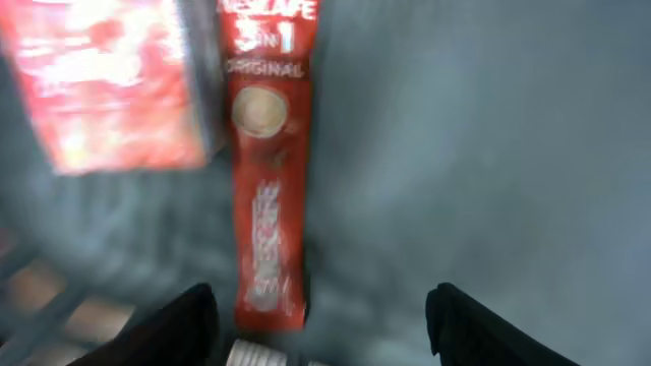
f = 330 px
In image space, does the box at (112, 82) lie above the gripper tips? yes
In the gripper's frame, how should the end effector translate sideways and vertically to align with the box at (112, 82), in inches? left: 2.4 in, up: 2.2 in
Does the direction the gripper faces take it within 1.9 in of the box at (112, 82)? no
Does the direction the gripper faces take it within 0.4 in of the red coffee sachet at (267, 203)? no
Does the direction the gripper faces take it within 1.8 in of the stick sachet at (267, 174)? yes
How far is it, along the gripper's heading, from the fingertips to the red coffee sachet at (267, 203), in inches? approximately 1.6 in
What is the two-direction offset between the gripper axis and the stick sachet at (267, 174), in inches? left: 0.8 in, up: 0.9 in
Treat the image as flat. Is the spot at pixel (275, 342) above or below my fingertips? below
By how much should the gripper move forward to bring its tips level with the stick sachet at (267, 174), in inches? approximately 1.5 in
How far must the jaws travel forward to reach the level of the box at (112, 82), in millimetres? approximately 25 mm
